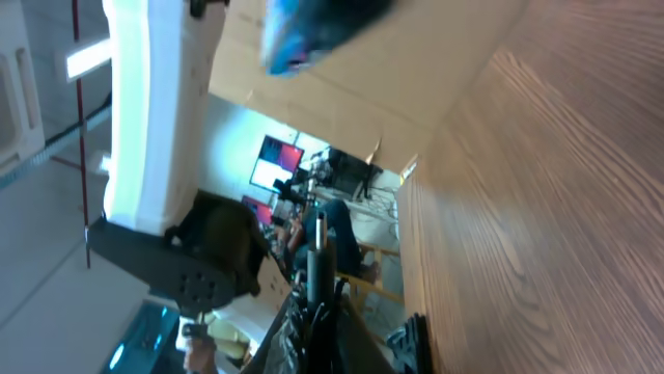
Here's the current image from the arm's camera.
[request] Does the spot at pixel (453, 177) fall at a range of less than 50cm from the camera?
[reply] No
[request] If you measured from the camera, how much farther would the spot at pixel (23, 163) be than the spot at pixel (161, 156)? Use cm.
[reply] Approximately 197.4cm
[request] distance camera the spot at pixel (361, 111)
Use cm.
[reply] Approximately 80.0cm
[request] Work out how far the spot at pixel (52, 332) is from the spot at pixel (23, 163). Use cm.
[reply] Approximately 224.8cm
